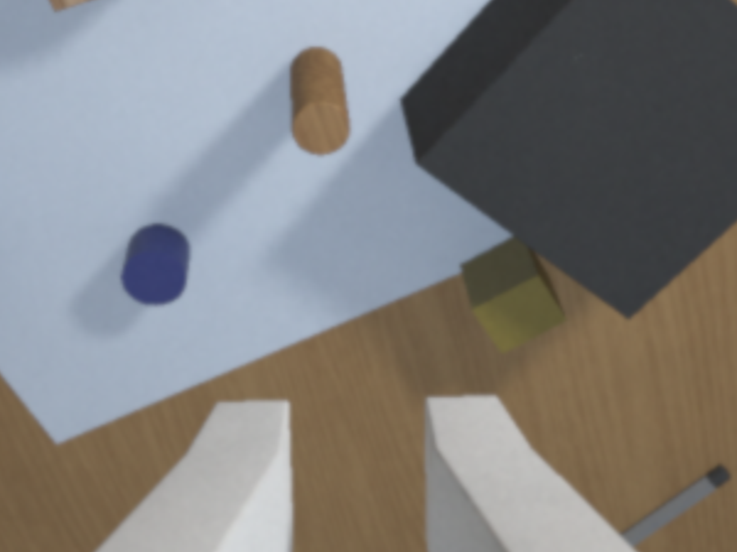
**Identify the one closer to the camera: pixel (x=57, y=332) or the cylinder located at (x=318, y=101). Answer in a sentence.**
Of the cylinder located at (x=318, y=101) and pixel (x=57, y=332), the one nearer the lens is the cylinder located at (x=318, y=101).

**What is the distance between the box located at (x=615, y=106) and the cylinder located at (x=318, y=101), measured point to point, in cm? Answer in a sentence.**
The distance of the box located at (x=615, y=106) from the cylinder located at (x=318, y=101) is about 12cm.

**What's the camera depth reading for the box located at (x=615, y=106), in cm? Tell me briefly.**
The box located at (x=615, y=106) sits 43cm from the camera.

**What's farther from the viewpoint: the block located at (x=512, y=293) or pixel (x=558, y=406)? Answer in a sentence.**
Of the block located at (x=512, y=293) and pixel (x=558, y=406), the more remote from the camera is pixel (x=558, y=406).

